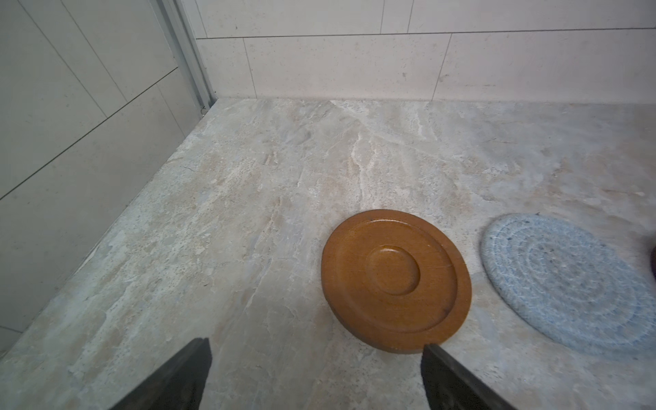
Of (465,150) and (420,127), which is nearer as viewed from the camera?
(465,150)

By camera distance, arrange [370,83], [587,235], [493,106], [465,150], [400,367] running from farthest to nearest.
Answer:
[370,83], [493,106], [465,150], [587,235], [400,367]

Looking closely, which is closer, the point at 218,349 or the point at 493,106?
the point at 218,349

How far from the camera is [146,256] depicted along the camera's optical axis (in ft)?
0.691

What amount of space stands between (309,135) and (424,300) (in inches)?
9.26

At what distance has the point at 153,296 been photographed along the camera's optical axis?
7.38 inches

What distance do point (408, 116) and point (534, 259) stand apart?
8.83 inches

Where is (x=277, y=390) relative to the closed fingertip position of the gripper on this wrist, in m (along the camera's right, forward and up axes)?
(-0.024, 0.051, -0.050)

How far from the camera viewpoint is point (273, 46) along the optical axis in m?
0.371

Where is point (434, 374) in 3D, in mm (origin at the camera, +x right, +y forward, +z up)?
(41, 80, -51)

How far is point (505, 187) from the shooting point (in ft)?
0.764

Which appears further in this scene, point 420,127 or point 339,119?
point 339,119

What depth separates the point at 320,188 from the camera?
25.0 cm

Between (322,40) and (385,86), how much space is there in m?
0.120

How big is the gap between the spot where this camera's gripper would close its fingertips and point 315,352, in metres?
0.072

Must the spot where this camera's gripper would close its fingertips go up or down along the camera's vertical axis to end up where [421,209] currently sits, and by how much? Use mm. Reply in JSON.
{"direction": "up", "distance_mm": 57}

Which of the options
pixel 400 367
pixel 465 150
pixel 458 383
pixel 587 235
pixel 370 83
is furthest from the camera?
pixel 370 83

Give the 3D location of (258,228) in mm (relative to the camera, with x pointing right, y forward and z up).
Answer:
(-57, 223, -10)

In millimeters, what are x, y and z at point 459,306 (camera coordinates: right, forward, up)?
(99, 160, -58)

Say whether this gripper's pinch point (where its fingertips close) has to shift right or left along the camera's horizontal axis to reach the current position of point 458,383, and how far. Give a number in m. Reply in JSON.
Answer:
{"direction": "right", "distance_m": 0.044}

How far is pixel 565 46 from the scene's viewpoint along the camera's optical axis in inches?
12.36

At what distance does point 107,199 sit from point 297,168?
0.780ft

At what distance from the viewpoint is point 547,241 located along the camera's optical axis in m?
0.194

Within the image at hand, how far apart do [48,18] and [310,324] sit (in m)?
0.363

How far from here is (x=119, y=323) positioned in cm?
17.6

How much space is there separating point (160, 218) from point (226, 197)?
68 millimetres

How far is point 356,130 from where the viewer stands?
1.036 feet
